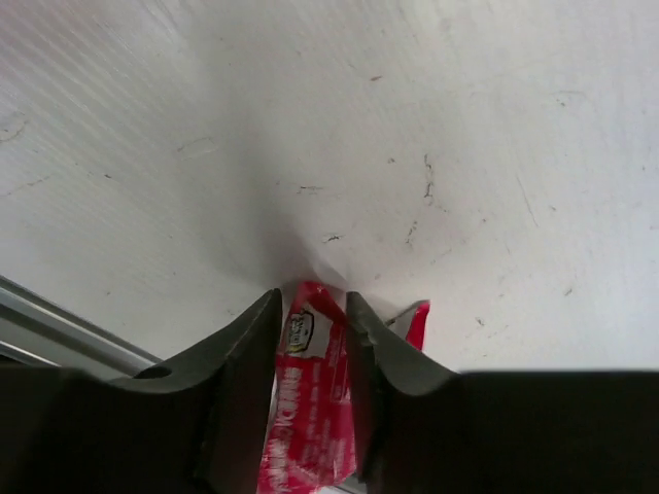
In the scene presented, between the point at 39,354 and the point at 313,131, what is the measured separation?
0.148 metres

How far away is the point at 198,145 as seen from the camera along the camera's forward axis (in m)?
0.108

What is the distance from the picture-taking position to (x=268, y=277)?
14.7 centimetres

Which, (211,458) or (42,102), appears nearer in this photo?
(211,458)

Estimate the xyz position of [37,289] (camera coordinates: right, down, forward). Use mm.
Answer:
(-107, 13, 146)

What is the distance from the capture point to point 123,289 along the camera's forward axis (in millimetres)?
147

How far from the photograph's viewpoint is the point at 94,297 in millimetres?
150

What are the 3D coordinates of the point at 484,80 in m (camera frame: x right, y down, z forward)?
(0.038, -0.043, 0.099)

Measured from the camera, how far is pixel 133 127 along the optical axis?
103mm

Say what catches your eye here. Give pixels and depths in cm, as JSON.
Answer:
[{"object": "red packet", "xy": [307, 432], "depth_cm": 13.3}]

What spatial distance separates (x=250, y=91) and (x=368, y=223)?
5.5 cm

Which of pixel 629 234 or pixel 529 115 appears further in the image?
pixel 629 234

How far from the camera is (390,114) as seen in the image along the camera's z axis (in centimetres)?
10.4

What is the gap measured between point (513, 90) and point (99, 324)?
168 mm

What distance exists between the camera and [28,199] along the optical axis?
0.117 metres

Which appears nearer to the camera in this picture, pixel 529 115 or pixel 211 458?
pixel 211 458

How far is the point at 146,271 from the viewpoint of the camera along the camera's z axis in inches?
5.57

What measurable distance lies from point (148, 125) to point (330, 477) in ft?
0.401
